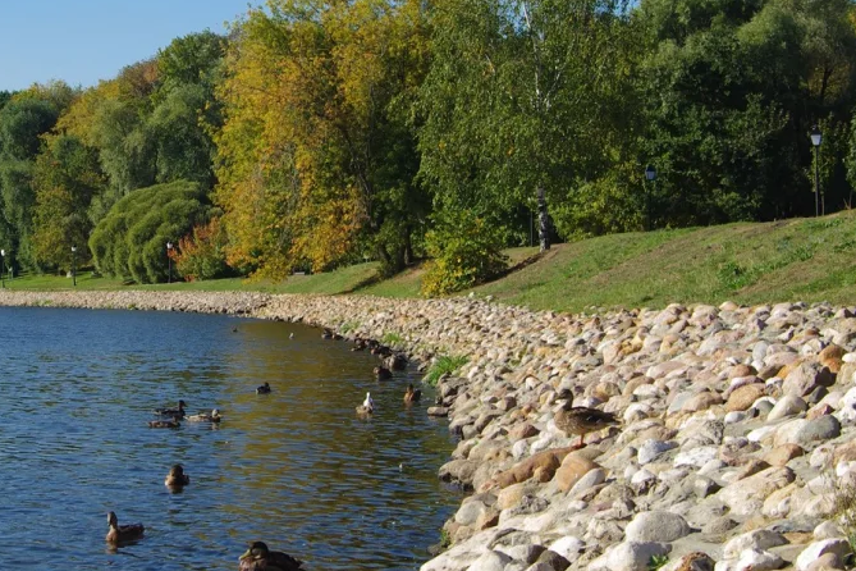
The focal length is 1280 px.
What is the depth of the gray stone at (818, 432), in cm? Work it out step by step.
Opposite edges: (795, 437), (841, 424)
Actual size ~ 37.3 cm
Size in the image = sqrt((841 - 795)**2 + (437 - 424)**2) = 48 px
Depth = focal length * actual size / size in the image = 1280 * 37.3 / 48 = 994.7 cm
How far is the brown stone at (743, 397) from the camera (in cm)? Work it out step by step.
Opposite edges: (726, 411), (760, 382)
Actual size ~ 44.3 cm
Size in the image = sqrt((760 - 726)**2 + (411 - 382)**2) = 45 px
Depth = focal length * actual size / size in the image = 1280 * 44.3 / 45 = 1260.1 cm
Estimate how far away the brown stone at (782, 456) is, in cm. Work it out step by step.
Opposite edges: (768, 464), (798, 445)
Actual size ~ 27.1 cm
Size in the image = sqrt((798 - 768)**2 + (464 - 445)**2) = 36 px
Depth = focal length * actual size / size in the image = 1280 * 27.1 / 36 = 963.6 cm
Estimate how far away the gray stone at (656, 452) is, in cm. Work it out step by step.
Opposite edges: (637, 463), (673, 441)
Actual size ~ 37.6 cm
Size in the image = sqrt((673 - 637)**2 + (463 - 441)**2) = 42 px
Depth = focal length * actual size / size in the image = 1280 * 37.6 / 42 = 1145.9 cm
